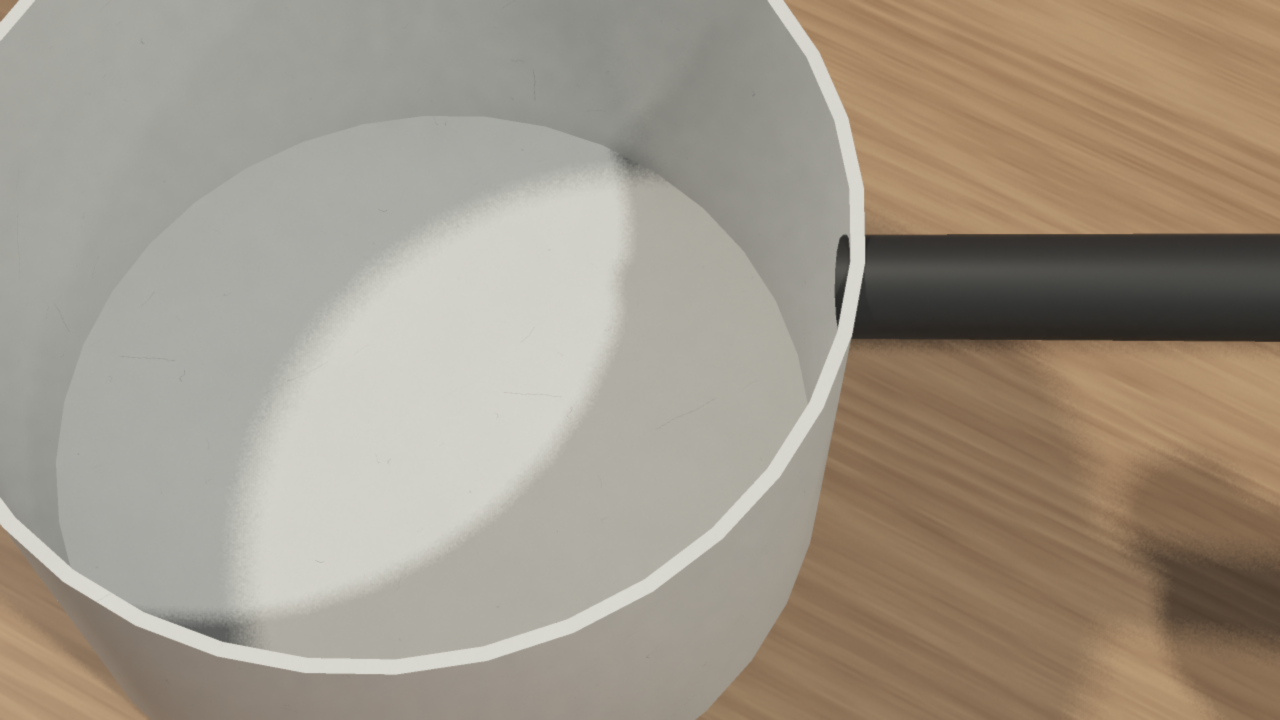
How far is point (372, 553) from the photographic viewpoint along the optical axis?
0.60 metres

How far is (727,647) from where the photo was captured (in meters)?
0.55

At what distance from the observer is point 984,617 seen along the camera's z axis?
1.945ft

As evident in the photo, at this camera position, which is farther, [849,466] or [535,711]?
[849,466]

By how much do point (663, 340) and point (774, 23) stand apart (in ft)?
0.37

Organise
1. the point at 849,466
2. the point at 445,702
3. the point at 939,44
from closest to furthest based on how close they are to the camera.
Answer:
the point at 445,702, the point at 849,466, the point at 939,44

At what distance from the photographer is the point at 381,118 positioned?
65.1cm

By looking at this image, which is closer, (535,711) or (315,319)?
(535,711)

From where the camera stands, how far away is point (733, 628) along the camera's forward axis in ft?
1.79

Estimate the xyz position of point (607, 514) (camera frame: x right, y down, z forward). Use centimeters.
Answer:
(-0.8, 3.8, 60.2)

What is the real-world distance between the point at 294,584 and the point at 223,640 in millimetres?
22

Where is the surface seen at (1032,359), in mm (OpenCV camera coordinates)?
(100, 0, 623)

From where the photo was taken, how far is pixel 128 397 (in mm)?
618

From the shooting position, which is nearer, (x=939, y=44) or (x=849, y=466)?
(x=849, y=466)

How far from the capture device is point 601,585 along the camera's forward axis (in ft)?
1.95

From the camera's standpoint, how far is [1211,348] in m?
0.62

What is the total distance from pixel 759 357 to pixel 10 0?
0.23m

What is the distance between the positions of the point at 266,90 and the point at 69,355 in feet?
0.27

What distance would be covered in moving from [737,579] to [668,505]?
0.292ft

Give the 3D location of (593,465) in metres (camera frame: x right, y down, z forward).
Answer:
(-0.012, 0.026, 0.608)

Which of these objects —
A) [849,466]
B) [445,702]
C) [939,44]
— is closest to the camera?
[445,702]

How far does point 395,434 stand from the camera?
612 mm

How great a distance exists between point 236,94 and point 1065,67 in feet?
0.72
